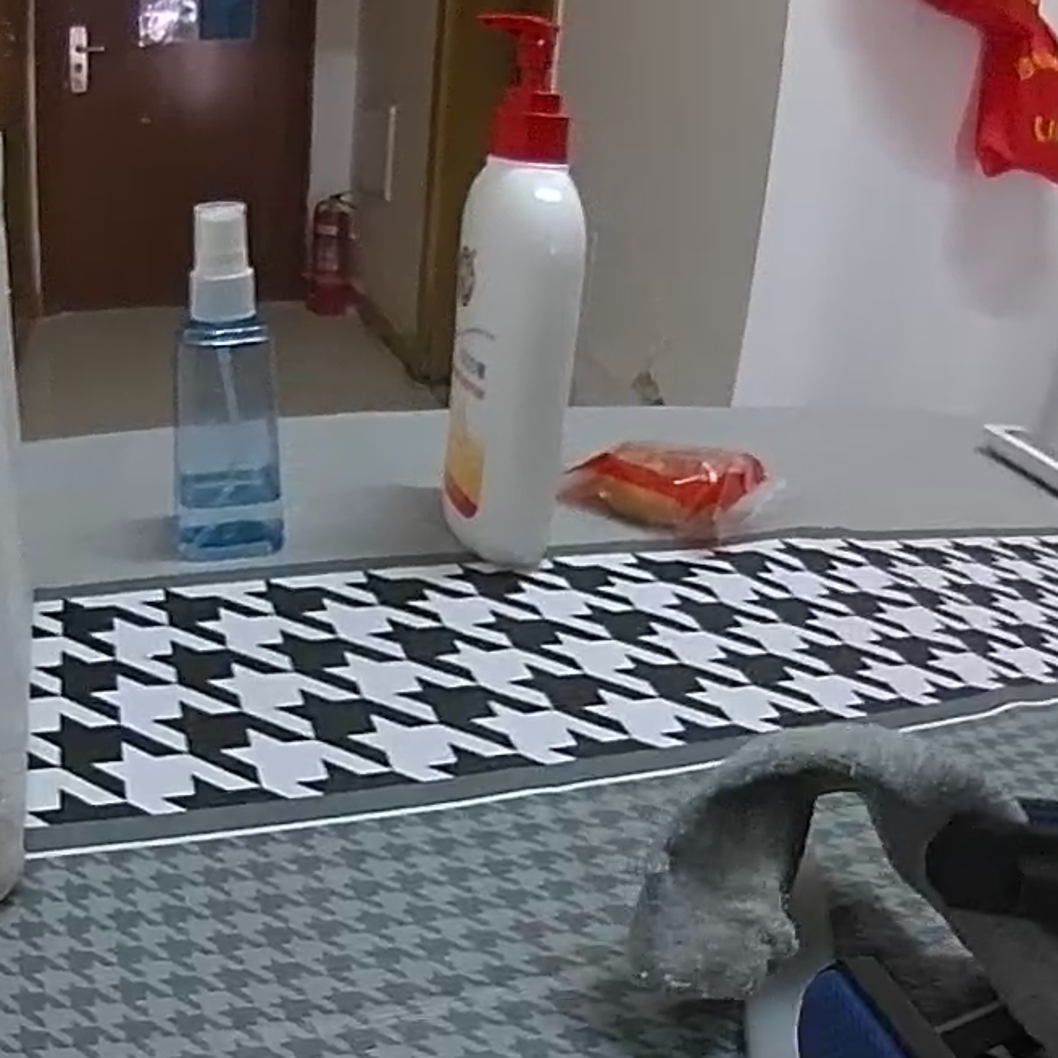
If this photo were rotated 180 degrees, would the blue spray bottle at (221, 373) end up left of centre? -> no
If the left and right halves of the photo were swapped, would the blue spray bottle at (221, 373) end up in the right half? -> yes
